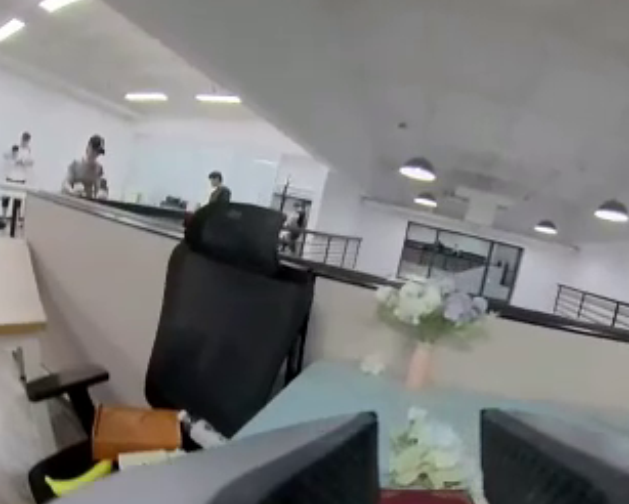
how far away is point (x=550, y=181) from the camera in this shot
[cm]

431.2cm.

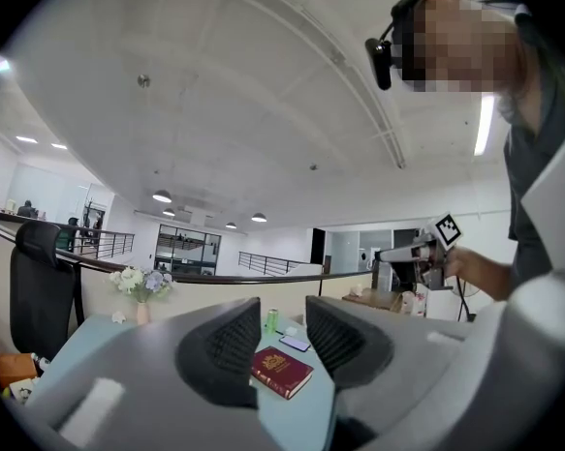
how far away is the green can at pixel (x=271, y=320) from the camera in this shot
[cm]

71.6cm.

